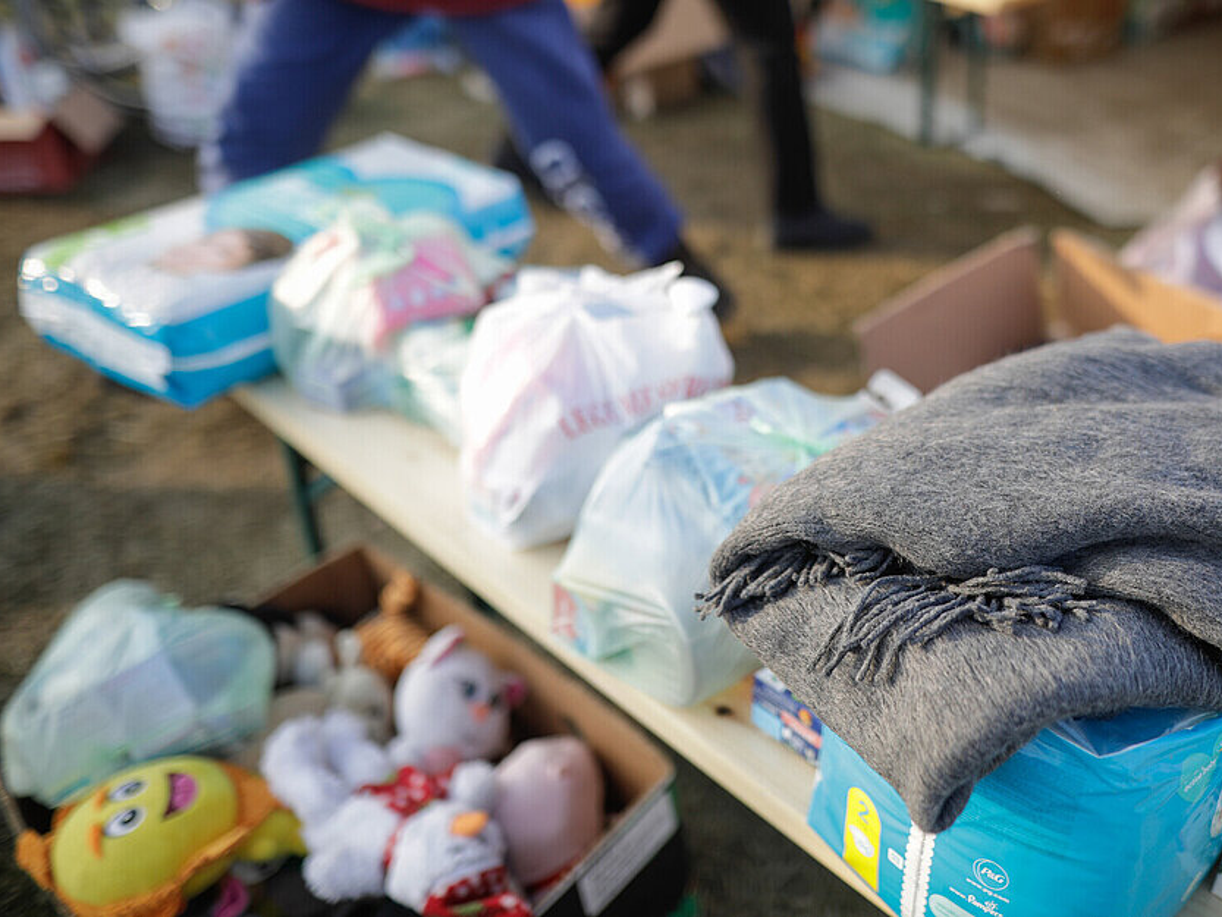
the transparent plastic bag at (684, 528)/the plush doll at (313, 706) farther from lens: the plush doll
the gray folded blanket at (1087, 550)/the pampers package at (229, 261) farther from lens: the pampers package
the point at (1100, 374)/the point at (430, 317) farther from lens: the point at (430, 317)
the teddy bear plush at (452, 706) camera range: 86.6 cm
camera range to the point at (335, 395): 94.9 cm
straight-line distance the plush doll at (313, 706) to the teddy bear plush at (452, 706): 12.6 cm
